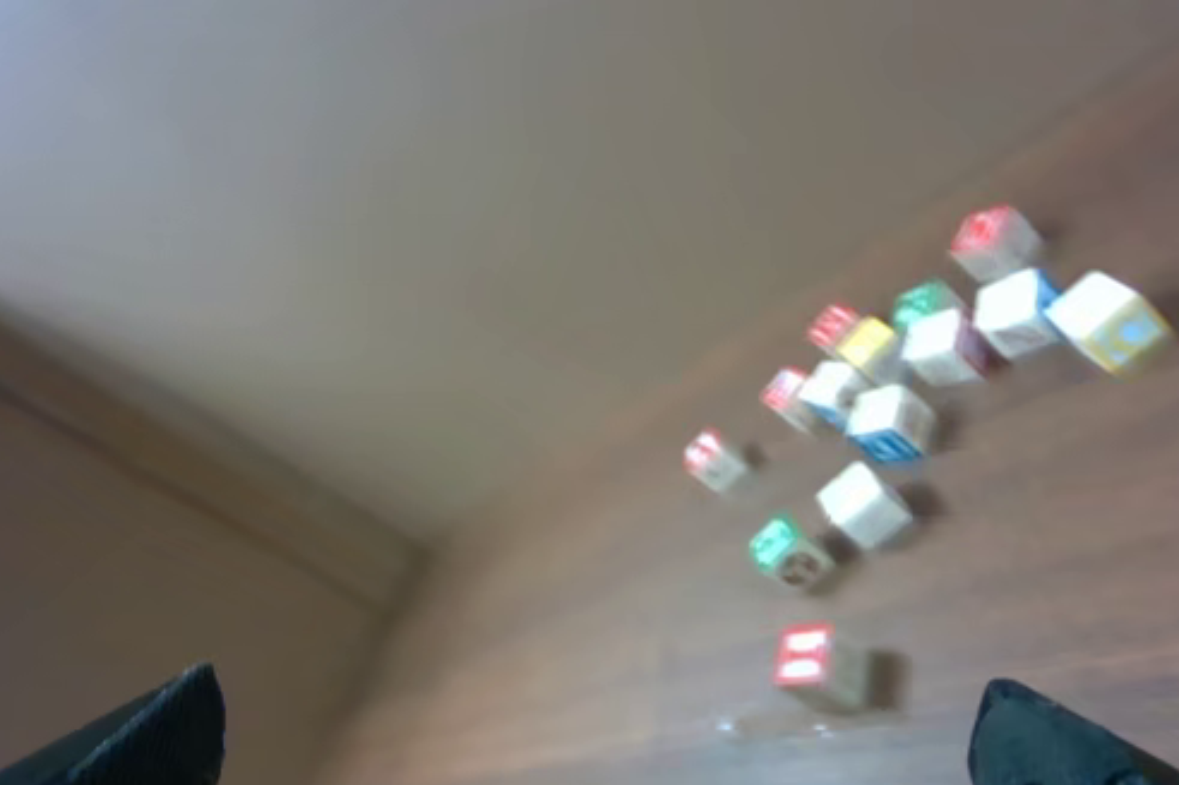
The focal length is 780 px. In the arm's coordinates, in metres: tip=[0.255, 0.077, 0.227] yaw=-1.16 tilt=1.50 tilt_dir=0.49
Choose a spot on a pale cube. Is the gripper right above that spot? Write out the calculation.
Pale cube: pixel (1014, 322)
Spot straight below the gripper: below the image
Offset right in the image ~ 0.082 m
Offset up in the image ~ 0.305 m
Image right, in the arm's axes = (cos(yaw), sin(yaw)) = (cos(-1.16), sin(-1.16)) = (0.399, -0.917)
Image up, in the arm's axes = (-sin(yaw), cos(yaw)) = (0.917, 0.399)
Move = offset right * image right + offset up * image up = 0.082 * (0.399, -0.917) + 0.305 * (0.917, 0.399) = (0.312, 0.047) m
Target = tip + move = (0.255, 0.077) + (0.312, 0.047) = (0.567, 0.124) m
Distance to move = sqrt(0.312**2 + 0.047**2) = 0.316 m
Lined up (within 0.02 m)? 0.316 >= 0.02, so no
